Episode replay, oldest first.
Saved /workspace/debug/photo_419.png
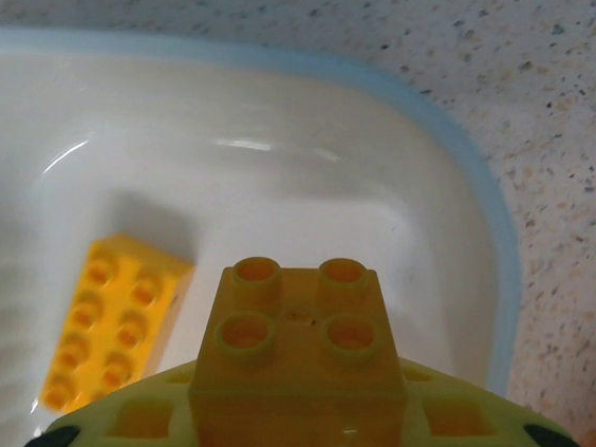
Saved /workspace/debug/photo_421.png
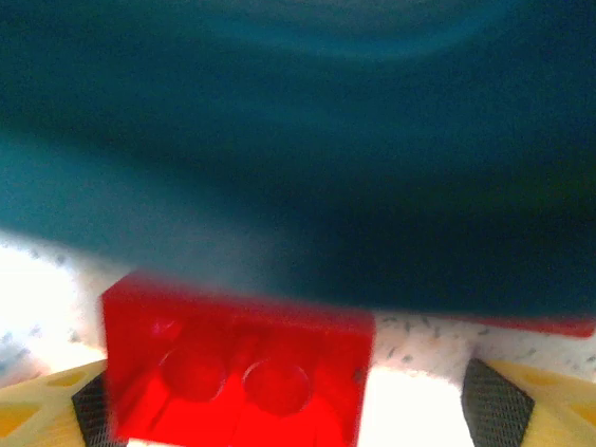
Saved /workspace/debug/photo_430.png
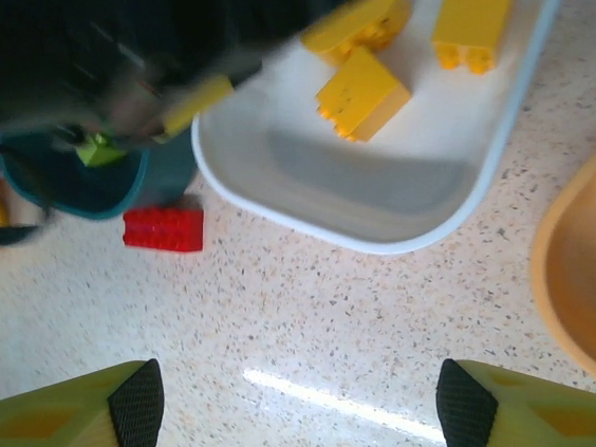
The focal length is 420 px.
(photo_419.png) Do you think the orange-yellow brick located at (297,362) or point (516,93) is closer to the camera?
The orange-yellow brick located at (297,362).

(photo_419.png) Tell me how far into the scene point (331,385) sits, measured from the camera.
About 6.5 cm.

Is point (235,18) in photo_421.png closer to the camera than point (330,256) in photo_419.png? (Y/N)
Y.

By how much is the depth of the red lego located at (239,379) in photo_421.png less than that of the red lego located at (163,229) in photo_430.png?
23.4 cm.

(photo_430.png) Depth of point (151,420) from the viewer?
About 8.6 cm.

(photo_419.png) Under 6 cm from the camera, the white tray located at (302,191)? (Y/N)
N.

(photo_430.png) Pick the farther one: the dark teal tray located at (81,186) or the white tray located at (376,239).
The dark teal tray.

